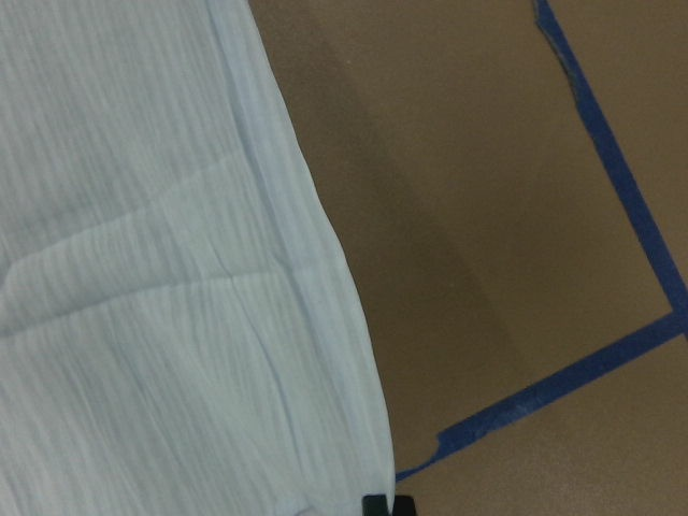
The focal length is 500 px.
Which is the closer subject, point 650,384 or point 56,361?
point 56,361

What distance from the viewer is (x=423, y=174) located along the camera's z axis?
8.15 inches

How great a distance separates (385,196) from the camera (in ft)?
0.674

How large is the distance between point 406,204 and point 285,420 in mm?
98

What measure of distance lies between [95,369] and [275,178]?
10.0 centimetres

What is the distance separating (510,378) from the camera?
0.204 meters

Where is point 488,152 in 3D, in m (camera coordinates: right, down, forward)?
(0.060, -0.044, 0.210)

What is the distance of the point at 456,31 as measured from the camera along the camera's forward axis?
212 mm

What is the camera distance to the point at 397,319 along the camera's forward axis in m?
0.202

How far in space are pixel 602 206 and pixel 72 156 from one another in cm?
21.6

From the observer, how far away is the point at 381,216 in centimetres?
20.5

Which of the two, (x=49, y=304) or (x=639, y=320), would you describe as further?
(x=639, y=320)

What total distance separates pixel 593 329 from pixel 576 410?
3.4cm

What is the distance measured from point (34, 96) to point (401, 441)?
196mm

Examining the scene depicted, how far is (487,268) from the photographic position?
0.206 metres

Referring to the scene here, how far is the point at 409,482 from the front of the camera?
0.198 m

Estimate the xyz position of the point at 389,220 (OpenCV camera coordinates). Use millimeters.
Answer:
(18, -15, 205)

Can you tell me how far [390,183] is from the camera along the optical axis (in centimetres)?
20.6

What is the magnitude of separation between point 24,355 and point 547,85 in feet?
0.779

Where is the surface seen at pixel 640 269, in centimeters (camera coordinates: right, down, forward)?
(12.5, 0.5, 21.1)

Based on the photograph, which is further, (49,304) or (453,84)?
(453,84)
